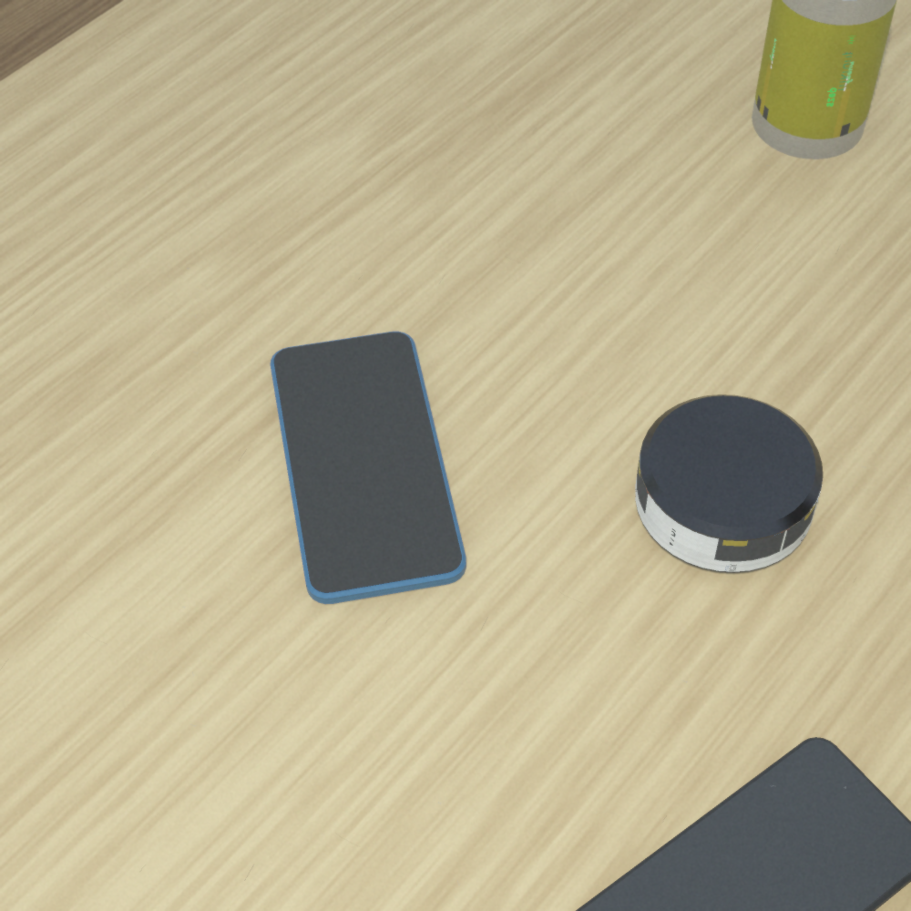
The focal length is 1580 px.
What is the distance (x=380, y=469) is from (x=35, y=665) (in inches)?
7.25

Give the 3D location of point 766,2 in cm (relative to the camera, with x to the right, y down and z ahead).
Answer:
(19.6, -28.6, 99.8)

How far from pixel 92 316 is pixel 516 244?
0.232m

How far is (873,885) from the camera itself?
2.090 feet

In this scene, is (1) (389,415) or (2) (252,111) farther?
(2) (252,111)

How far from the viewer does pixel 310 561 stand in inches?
28.93

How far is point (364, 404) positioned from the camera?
0.792 m

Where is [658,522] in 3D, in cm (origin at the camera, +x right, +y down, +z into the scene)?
(9.4, 3.1, 73.3)

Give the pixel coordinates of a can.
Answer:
(728, 483)

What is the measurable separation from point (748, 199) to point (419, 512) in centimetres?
28.6

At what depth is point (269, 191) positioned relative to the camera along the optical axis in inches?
35.36

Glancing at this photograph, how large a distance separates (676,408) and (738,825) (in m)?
0.202

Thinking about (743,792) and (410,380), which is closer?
(743,792)

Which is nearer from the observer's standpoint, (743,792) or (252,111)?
(743,792)

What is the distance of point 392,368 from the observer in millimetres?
806

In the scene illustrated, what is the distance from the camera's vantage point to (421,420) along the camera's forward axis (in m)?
0.785

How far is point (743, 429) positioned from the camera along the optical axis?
74.5cm

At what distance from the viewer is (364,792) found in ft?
2.208
